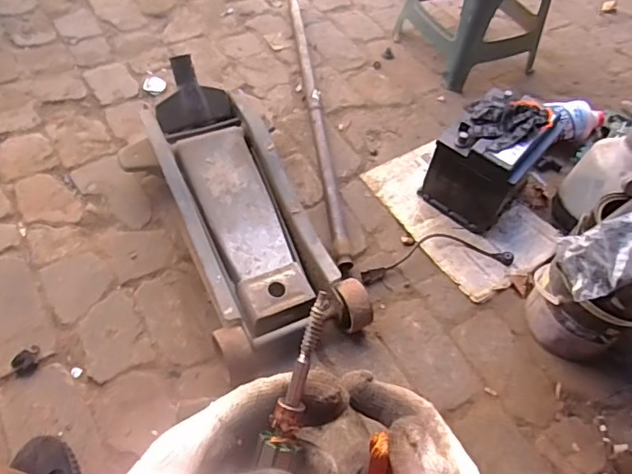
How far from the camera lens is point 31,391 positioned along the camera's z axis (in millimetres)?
816

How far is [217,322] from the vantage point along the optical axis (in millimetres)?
916

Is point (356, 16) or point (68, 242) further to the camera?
point (356, 16)

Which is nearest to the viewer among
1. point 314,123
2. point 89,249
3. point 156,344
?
point 156,344

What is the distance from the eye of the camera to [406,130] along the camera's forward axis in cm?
124.7

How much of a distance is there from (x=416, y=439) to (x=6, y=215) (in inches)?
39.03

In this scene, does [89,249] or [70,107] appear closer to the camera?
[89,249]

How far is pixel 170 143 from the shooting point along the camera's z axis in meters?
0.970

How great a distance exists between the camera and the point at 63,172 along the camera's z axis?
1.081 meters

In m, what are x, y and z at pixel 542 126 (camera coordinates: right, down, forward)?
(0.418, -0.204, 0.987)

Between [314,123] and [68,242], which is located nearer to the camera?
[68,242]

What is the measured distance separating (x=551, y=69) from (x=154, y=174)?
105.1 centimetres

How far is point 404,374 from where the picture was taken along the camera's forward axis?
90.7 cm

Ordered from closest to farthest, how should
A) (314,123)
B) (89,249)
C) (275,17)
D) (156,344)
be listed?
(156,344)
(89,249)
(314,123)
(275,17)

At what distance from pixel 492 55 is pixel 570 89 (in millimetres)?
219

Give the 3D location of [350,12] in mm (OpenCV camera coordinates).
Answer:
(98, -630, 1490)

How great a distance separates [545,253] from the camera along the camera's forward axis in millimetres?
1054

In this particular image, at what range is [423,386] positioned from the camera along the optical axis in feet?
2.945

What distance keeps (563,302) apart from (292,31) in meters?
0.958

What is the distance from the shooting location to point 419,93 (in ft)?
4.340

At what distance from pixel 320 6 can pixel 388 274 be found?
2.860 ft

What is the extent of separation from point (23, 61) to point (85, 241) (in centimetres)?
56.5

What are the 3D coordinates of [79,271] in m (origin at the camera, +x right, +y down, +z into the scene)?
(-0.424, 0.062, 0.948)
